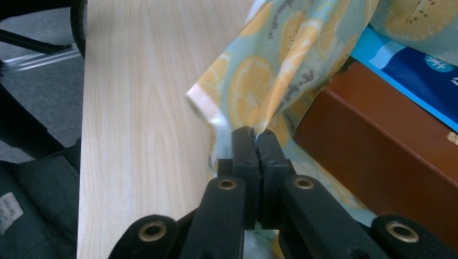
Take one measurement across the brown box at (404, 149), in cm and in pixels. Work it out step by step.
True span ≈ 6.6 cm
Endpoints: (365, 203), (430, 115)
Apparent span = √((430 - 365)² + (203 - 115)²) = 109 px
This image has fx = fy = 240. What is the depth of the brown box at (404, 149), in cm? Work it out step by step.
Depth = focal length · true span / apparent span = 240 · 6.6 / 109 = 14.5 cm
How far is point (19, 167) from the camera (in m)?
0.283
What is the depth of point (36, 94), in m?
0.997
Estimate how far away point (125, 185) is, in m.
0.177
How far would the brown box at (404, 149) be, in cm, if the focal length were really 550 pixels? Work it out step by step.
Depth = focal length · true span / apparent span = 550 · 6.6 / 109 = 33.3 cm
